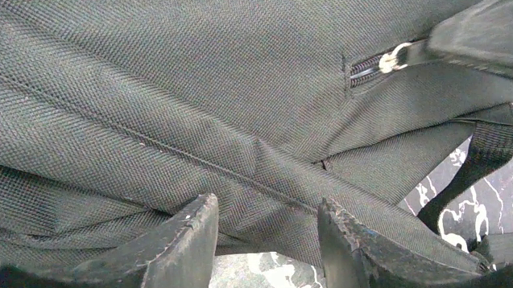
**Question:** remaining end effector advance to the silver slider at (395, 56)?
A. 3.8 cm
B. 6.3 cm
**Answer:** B. 6.3 cm

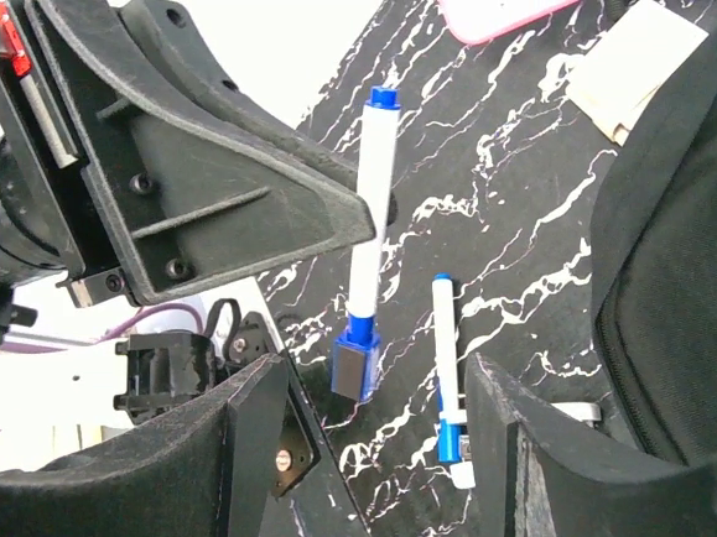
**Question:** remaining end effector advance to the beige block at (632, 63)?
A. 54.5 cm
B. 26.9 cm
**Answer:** B. 26.9 cm

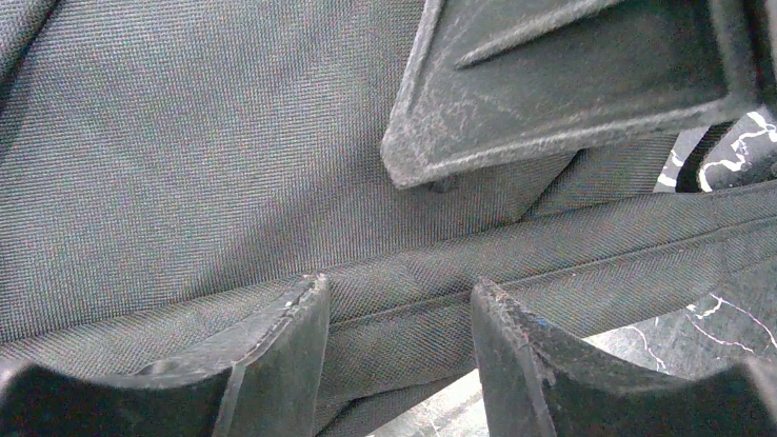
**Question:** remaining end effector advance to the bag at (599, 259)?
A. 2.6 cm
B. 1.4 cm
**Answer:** B. 1.4 cm

